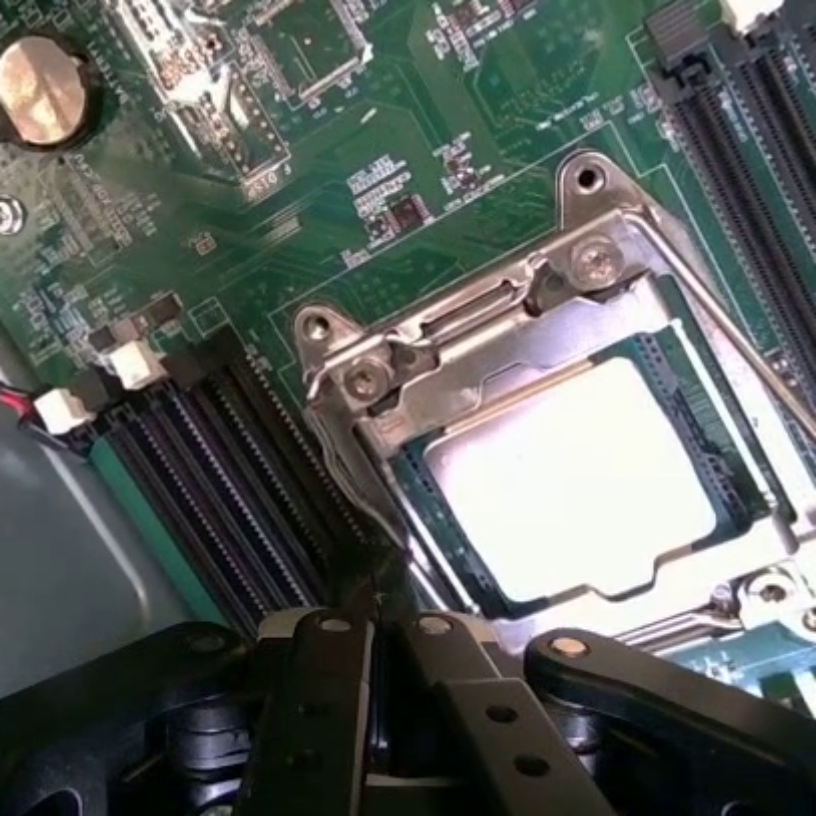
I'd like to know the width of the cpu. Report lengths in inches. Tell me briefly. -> From the image, the width of the cpu is estimated at 1.7 inches.
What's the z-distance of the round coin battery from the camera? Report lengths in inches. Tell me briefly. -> From the lens, the round coin battery is about 5.9 inches away.
